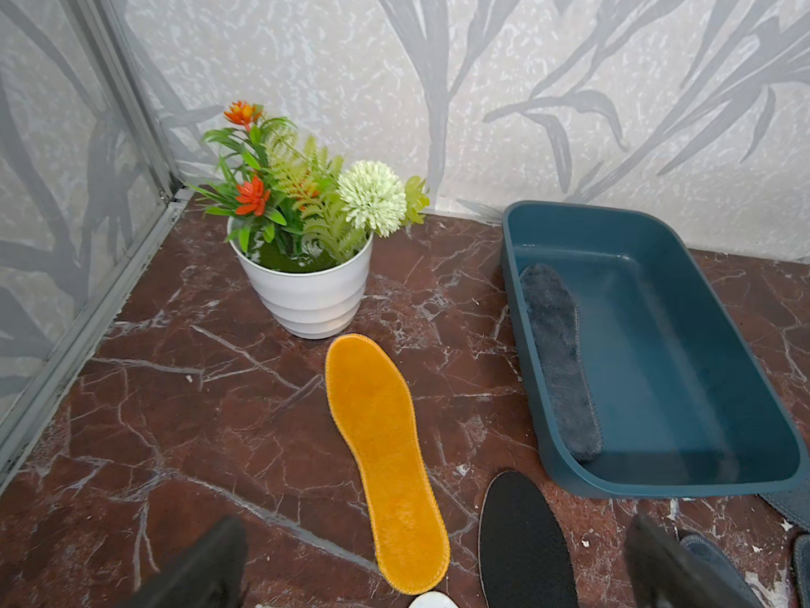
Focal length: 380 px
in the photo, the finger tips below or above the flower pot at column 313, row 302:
below
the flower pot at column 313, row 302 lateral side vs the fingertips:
left
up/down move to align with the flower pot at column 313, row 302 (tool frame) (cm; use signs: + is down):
5.1
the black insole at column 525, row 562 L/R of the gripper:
right
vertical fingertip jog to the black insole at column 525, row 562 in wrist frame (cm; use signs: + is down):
21.8
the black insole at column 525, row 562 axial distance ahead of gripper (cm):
13.3
